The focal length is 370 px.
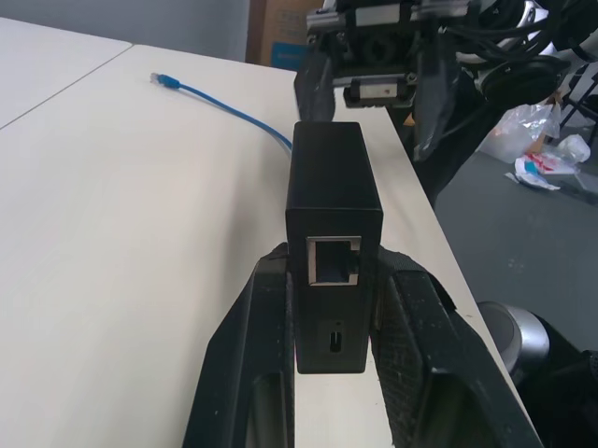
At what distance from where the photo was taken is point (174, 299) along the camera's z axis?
210 millimetres

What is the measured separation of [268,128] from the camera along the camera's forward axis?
0.40 m

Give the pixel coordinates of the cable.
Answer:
(225,103)

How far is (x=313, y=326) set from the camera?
0.299ft

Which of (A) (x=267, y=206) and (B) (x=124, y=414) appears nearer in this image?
(B) (x=124, y=414)

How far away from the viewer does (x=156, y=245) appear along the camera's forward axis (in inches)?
9.45

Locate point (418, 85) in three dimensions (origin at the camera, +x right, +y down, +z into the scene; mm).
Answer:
(51, -60, 158)

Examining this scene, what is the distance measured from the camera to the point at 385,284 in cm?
7.9

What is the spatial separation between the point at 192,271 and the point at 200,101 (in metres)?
0.28

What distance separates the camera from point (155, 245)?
0.24 m

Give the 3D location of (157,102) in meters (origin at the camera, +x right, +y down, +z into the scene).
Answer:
(-0.159, -0.139, 0.414)

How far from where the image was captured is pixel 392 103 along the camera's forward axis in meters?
0.19

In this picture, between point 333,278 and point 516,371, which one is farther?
point 516,371

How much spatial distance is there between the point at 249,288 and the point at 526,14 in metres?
0.35

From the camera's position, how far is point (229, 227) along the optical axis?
26.8 centimetres

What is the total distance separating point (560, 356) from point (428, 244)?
0.607 ft

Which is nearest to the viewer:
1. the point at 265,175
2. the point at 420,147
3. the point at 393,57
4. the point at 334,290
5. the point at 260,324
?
the point at 260,324

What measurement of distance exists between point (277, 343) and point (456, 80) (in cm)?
14.5
